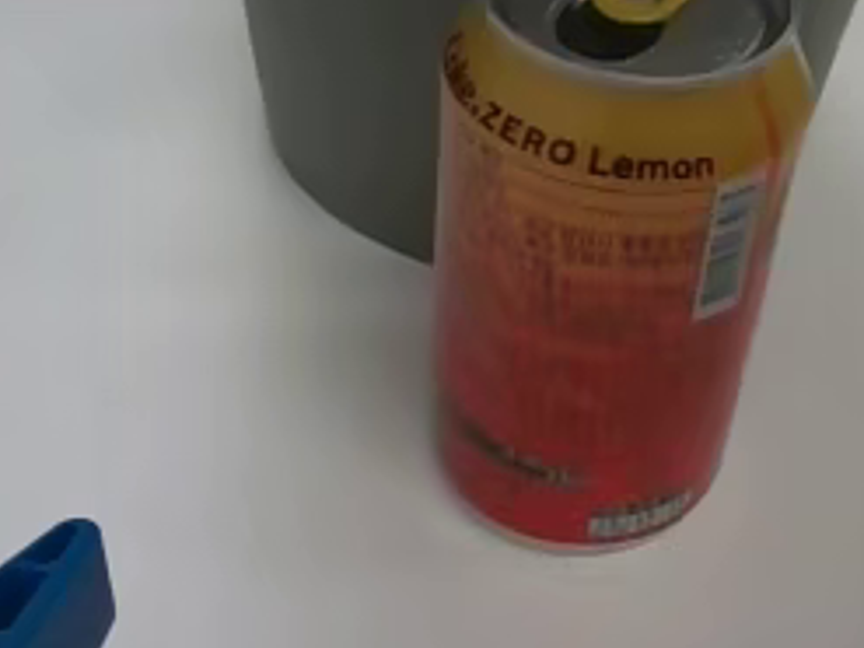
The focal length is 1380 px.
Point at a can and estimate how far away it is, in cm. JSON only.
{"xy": [613, 229], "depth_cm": 22.5}
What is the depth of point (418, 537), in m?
0.288
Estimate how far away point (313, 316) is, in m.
0.332
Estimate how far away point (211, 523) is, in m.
0.285
